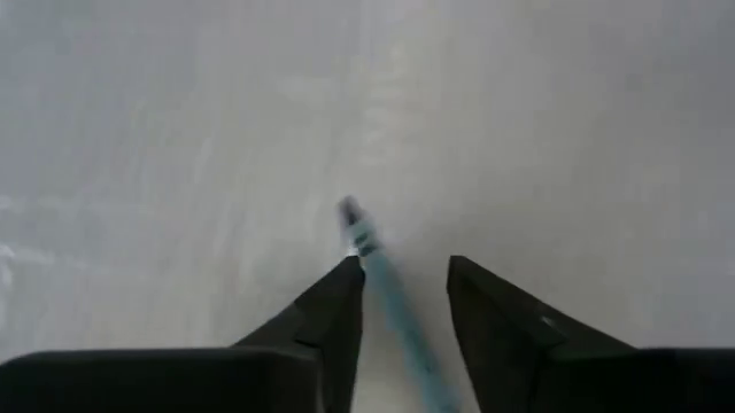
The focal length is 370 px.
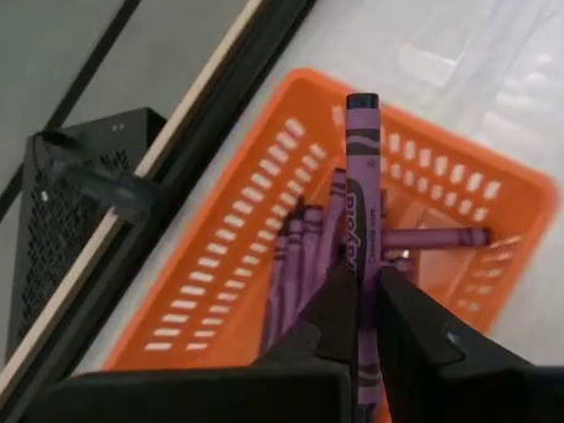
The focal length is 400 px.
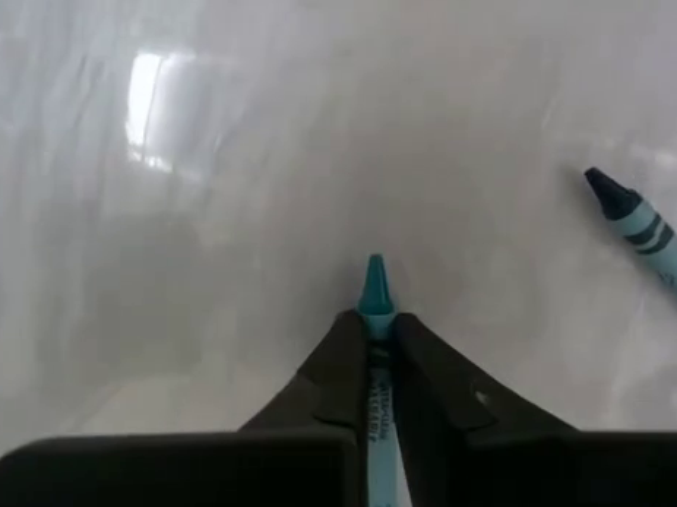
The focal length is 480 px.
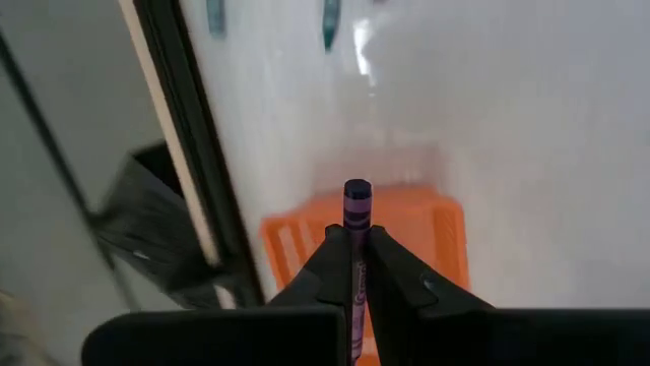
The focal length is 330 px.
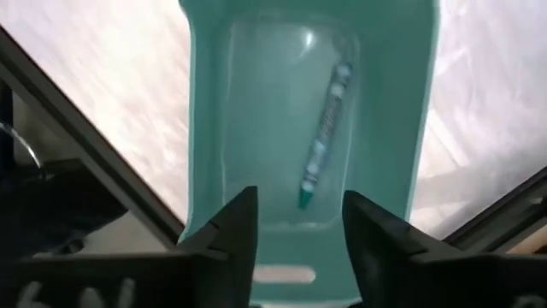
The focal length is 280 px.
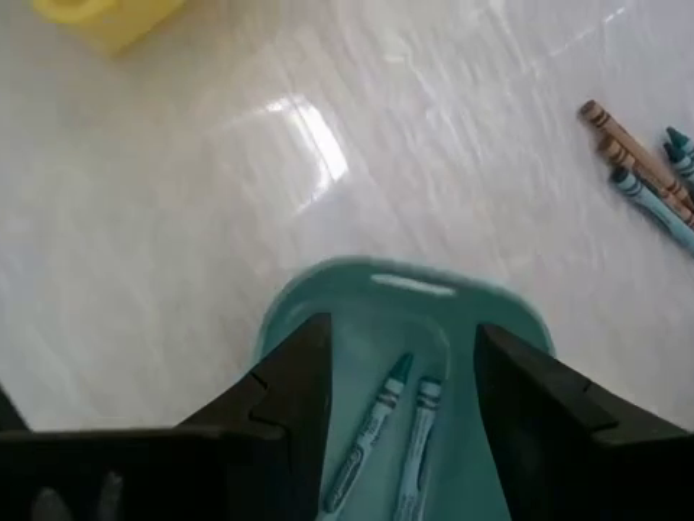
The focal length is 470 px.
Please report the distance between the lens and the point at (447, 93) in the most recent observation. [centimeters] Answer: That's 22.8 cm.
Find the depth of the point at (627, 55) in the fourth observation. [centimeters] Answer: I'd say 17.2 cm.
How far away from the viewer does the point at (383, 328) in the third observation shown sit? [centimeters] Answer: 9.8 cm.
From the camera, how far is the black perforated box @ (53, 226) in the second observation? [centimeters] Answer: Somewhere near 59.8 cm.
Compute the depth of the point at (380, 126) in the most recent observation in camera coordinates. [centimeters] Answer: I'd say 21.7 cm.
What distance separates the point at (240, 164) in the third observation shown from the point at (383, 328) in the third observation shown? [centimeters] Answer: The distance is about 4.6 cm.
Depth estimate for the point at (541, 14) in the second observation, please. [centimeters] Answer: 18.6 cm or so.
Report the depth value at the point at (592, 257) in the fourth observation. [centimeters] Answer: Roughly 21.6 cm.
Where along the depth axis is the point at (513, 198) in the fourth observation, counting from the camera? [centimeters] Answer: It's 21.4 cm away.
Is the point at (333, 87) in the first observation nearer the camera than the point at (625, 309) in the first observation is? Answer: No
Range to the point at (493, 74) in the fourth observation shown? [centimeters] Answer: The camera is 19.0 cm from the point at (493, 74) in the fourth observation shown.
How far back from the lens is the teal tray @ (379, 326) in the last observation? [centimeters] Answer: It's about 20.7 cm away.
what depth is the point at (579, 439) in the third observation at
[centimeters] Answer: Depth: 3.5 cm.
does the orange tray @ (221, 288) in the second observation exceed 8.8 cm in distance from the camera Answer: Yes
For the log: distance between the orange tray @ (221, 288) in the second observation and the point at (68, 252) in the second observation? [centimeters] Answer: About 45.5 cm.
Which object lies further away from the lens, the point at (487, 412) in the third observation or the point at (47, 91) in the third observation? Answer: I think the point at (47, 91) in the third observation.
